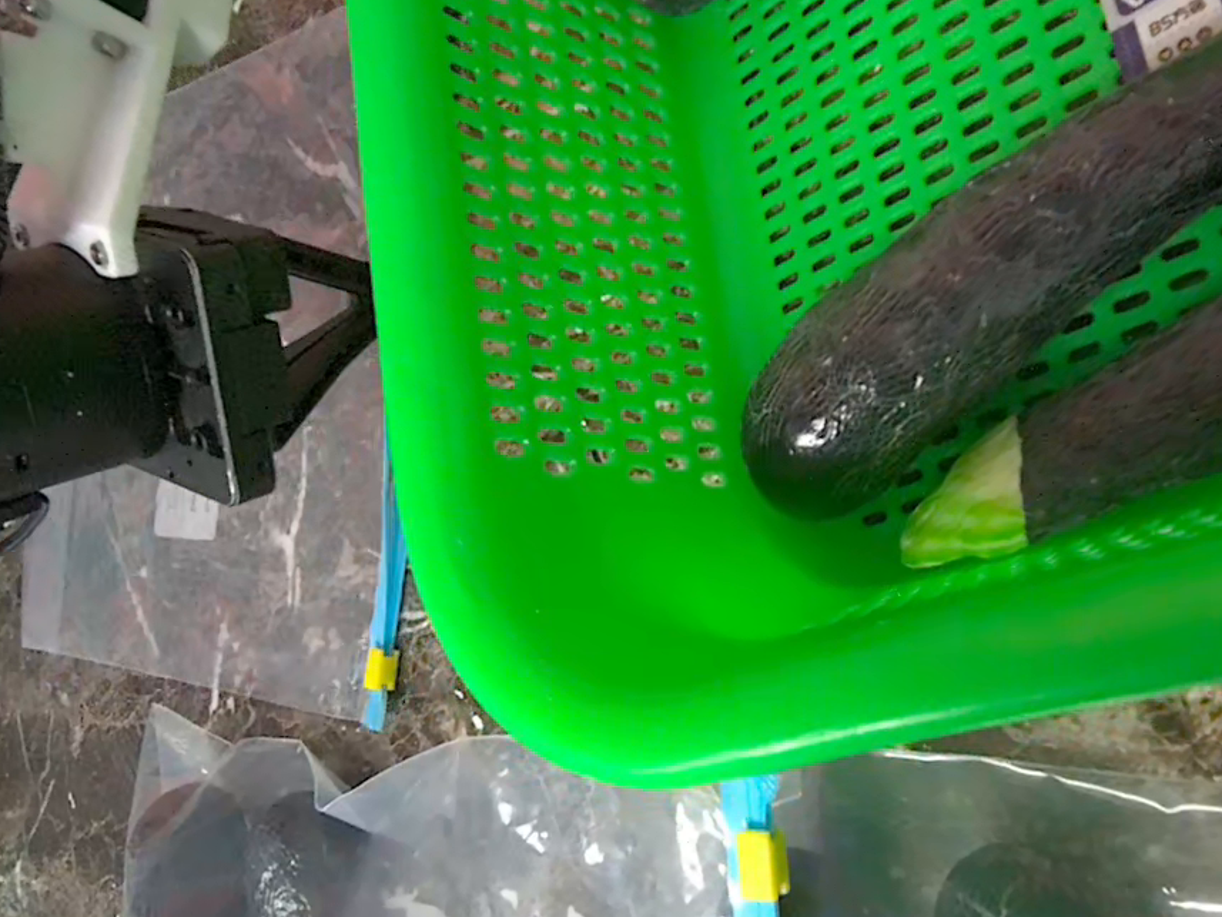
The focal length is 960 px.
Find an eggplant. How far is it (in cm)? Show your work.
Position in the image: (920, 337)
Endpoints: (1050, 136), (1146, 255)
Size in pixels = √((1146 − 1050)² + (255 − 136)²) = 153 px
Actual size ≈ 2.9 cm
Depth = focal length × actual size ÷ size in pixels = 960 × 2.9 ÷ 153 = 18.2 cm
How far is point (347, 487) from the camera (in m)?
0.376
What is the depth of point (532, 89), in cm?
23.8
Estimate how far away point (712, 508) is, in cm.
23.4
